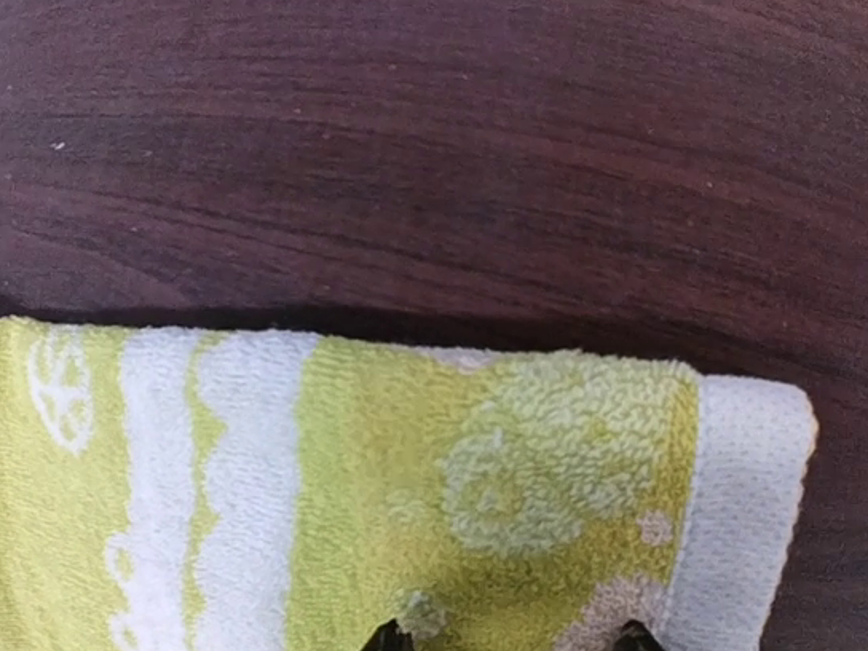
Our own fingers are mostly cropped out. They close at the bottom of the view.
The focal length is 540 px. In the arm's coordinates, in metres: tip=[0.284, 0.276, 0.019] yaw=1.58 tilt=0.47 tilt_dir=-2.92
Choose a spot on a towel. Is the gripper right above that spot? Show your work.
Towel: at (216, 506)
Spot straight below the gripper: (511, 648)
Error right in the image ≈ -0.062 m
Error up in the image ≈ 0.025 m
Image right, in the arm's axes = (cos(yaw), sin(yaw)) = (cos(1.58), sin(1.58)) = (-0.009, 1.000)
Image up, in the arm's axes = (-sin(yaw), cos(yaw)) = (-1.000, -0.009)
Move = error right × image right + error up × image up = -0.062 × (-0.009, 1.000) + 0.025 × (-1.000, -0.009) = (-0.024, -0.062) m
Target = tip + move = (0.284, 0.276) + (-0.024, -0.062) = (0.260, 0.214) m
Distance to move = √((-0.024)² + (-0.062)²) = 0.066 m
Lined up (within 0.02 m)? 0.066 ≥ 0.02, so no
